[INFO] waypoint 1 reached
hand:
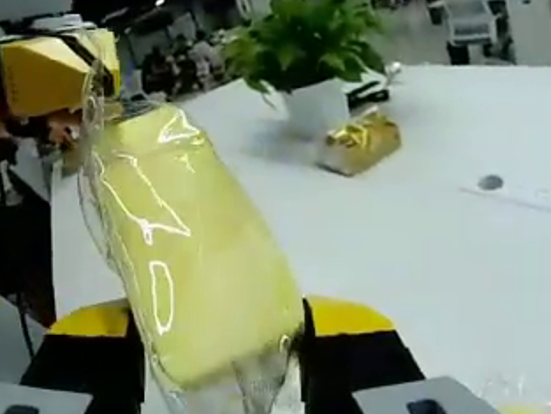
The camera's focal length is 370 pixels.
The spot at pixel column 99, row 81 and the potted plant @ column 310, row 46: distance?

The distance is about 68.5 centimeters.

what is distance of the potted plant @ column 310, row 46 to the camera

It's roughly 70.7 centimeters from the lens.

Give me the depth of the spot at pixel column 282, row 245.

The depth is 52.9 centimeters.

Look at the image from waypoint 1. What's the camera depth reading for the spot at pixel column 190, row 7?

It's 519.3 centimeters away.

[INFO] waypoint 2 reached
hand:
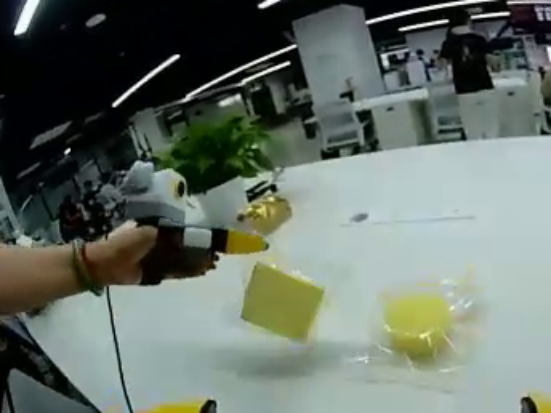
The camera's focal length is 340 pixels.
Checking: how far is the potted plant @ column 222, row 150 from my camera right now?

I'd say 94.8 centimeters.

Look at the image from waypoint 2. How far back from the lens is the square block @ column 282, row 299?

Maybe 38.4 centimeters.

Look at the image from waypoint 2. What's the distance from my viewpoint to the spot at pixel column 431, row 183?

78.0 centimeters, roughly.

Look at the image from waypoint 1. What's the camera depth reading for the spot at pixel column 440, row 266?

39.3 centimeters.

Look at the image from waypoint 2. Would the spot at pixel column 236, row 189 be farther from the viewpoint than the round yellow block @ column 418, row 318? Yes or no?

yes

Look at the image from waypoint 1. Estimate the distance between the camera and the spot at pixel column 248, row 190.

About 71.8 centimeters from the camera.

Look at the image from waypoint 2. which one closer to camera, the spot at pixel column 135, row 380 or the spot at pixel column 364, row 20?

It's the spot at pixel column 135, row 380.

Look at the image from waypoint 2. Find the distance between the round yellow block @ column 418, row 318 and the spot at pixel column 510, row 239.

Best guess: 25.9 centimeters.

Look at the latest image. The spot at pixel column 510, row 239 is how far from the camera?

The depth is 44.5 centimeters.

